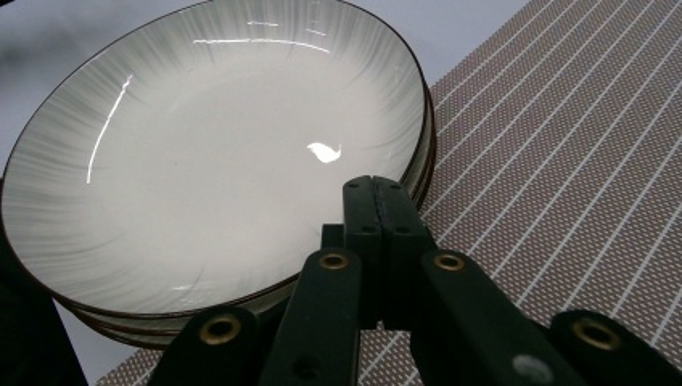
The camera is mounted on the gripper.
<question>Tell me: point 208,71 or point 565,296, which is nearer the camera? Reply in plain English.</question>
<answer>In this photo, of point 208,71 and point 565,296, the one closer to the camera is point 565,296.</answer>
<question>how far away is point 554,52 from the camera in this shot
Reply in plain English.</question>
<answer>The image puts point 554,52 at a depth of 21 centimeters.</answer>
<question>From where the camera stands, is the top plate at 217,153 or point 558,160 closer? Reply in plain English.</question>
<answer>Of the top plate at 217,153 and point 558,160, the lower depth value goes to point 558,160.</answer>
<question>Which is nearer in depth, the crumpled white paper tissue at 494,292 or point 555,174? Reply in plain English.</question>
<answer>I can't see the crumpled white paper tissue here.</answer>
